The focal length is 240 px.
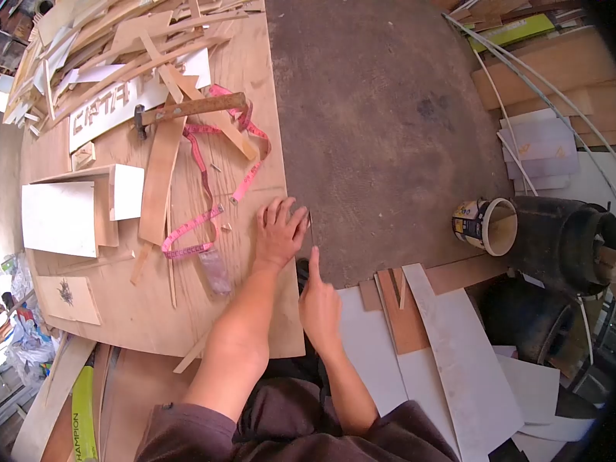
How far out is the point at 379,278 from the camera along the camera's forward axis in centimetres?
130.7

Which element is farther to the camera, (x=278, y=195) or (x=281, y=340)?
(x=281, y=340)

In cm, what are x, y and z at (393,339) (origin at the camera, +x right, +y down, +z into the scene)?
(43.0, 53.5, 102.8)

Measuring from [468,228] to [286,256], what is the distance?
3.867ft

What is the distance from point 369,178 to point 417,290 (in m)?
0.679

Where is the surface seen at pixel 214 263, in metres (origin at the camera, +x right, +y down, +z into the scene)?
(-0.204, 0.073, 0.489)

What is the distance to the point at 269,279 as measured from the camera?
1.422 feet

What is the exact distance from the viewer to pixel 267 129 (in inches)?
19.37

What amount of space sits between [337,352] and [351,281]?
97.1cm

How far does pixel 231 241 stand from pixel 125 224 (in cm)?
29.9

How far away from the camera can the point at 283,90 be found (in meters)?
1.165

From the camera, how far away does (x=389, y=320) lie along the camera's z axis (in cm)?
111.7

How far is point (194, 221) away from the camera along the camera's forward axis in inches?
19.65

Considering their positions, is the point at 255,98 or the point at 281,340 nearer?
the point at 255,98

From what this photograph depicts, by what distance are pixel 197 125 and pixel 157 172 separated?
0.147 m

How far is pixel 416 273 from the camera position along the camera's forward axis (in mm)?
1286

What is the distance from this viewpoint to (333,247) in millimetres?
1305

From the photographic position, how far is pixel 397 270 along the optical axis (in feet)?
4.332

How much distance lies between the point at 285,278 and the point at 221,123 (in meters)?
0.383

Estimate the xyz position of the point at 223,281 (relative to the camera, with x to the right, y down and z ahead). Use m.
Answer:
(-0.189, 0.115, 0.503)
